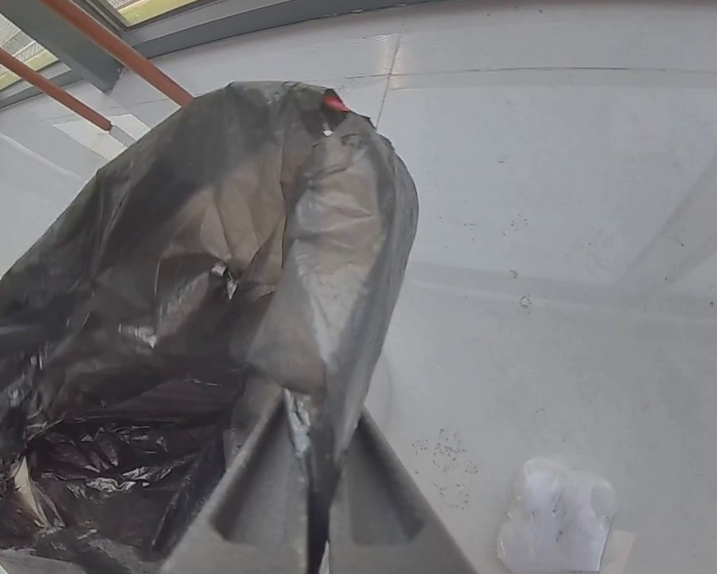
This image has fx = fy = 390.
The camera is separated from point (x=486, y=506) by 33 centimetres.
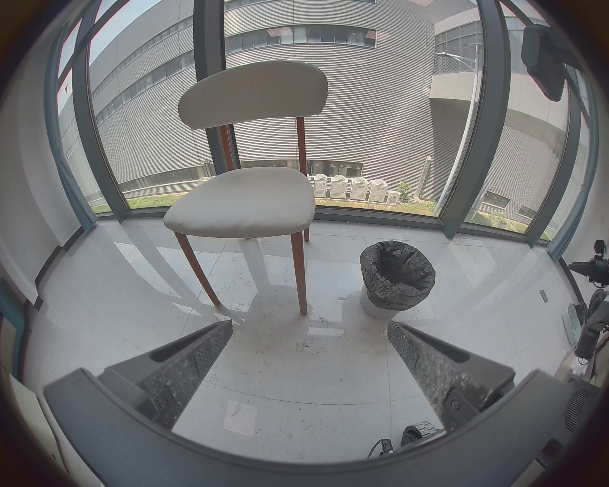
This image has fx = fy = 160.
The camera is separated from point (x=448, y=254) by 83 centimetres.
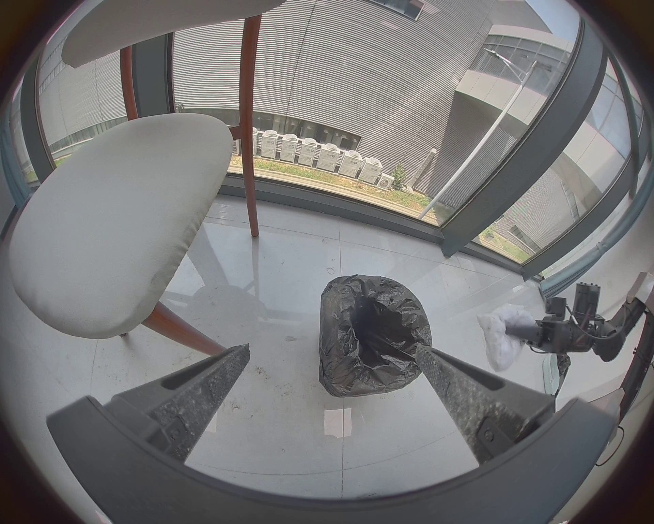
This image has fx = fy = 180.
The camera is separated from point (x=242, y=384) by 38 centimetres.
